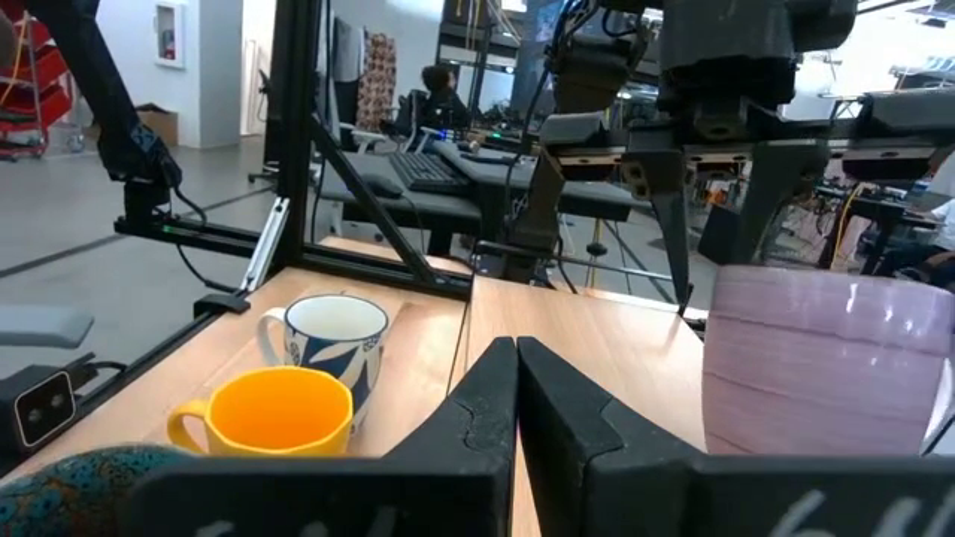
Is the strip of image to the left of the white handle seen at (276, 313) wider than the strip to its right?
no
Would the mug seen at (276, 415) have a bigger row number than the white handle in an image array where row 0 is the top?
yes
